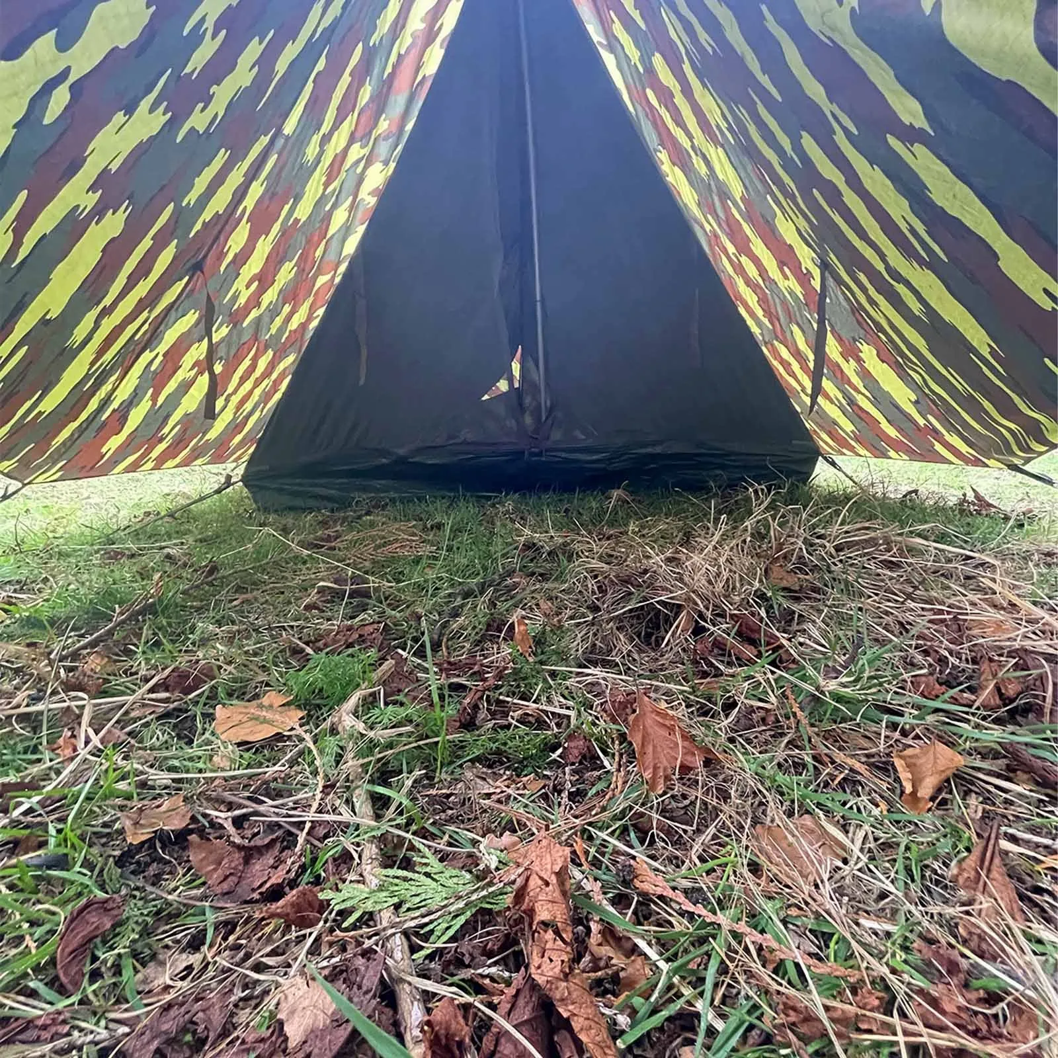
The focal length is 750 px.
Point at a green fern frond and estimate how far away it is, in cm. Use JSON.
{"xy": [420, 896], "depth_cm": 52.7}
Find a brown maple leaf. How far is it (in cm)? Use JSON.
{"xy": [661, 744], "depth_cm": 66.2}
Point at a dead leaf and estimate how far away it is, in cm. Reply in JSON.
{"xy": [986, 894], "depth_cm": 52.5}
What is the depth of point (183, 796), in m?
0.635
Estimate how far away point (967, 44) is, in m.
0.614
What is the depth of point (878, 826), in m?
0.588
